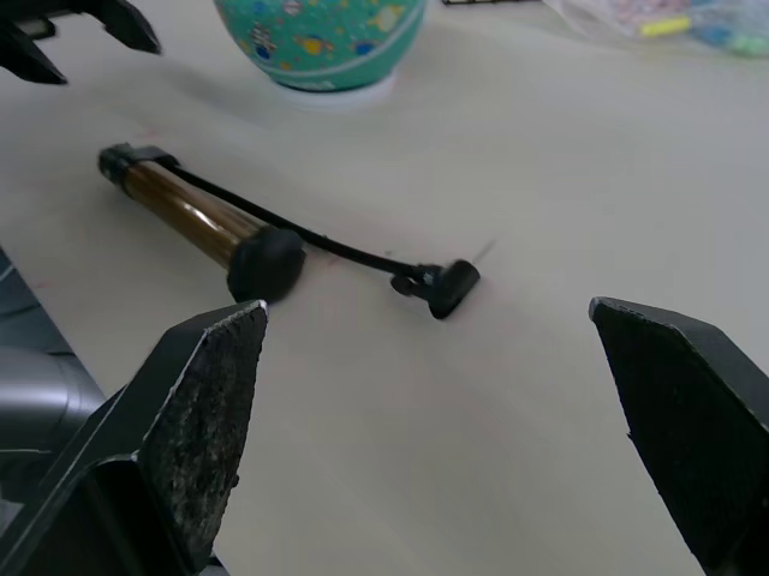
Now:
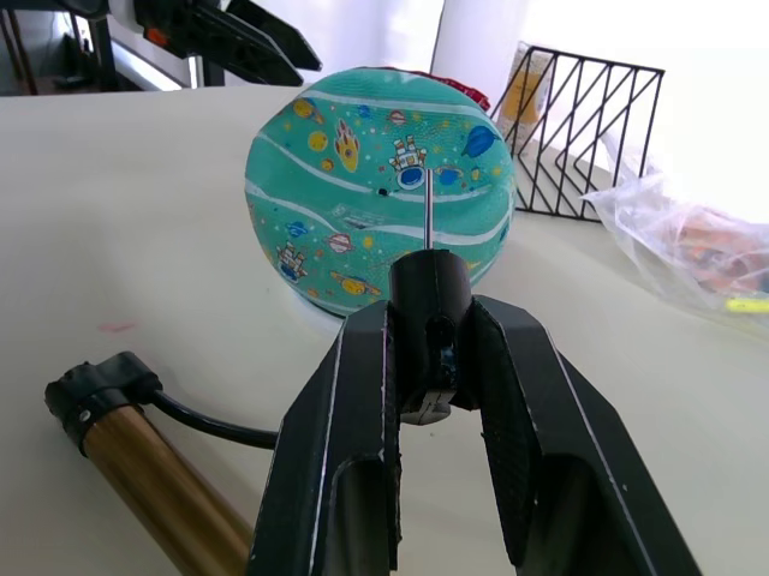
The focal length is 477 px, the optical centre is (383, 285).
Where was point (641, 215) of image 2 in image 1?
out of view
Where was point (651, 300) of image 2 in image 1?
[579, 45]
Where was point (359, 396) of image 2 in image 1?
on the gripper
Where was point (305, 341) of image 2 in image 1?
[290, 117]
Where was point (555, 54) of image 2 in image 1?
out of view
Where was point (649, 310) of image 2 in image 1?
[576, 52]
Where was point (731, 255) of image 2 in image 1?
out of view
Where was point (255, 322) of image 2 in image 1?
[248, 113]
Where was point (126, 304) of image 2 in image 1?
[146, 122]
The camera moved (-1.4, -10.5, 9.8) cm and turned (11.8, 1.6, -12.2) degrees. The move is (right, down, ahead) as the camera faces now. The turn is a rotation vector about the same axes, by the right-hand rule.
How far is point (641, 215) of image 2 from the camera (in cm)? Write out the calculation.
Same point in image 1: out of view, so can't triangulate
Depth ≈ 47.8 cm
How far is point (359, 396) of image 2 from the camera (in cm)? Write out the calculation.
Same point in image 1: it moves with the camera, so can't triangulate
Depth ≈ 6.7 cm
